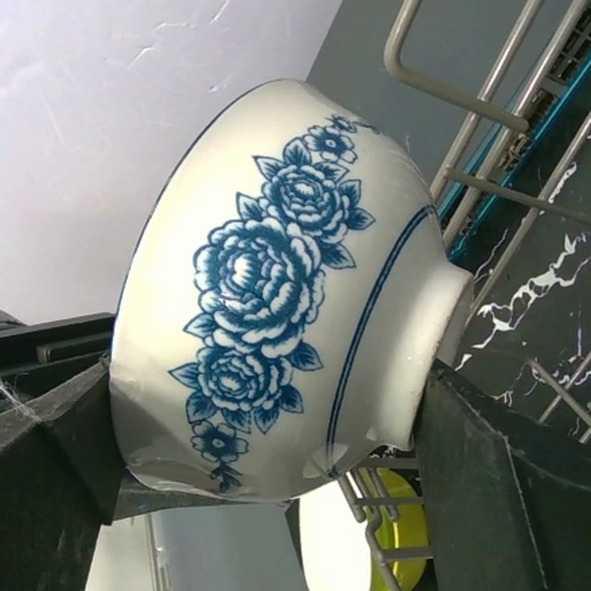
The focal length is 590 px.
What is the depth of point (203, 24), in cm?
59.4
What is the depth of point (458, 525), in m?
0.11
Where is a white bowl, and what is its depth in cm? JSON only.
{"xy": [295, 299], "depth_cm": 11.6}
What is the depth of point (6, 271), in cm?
72.0
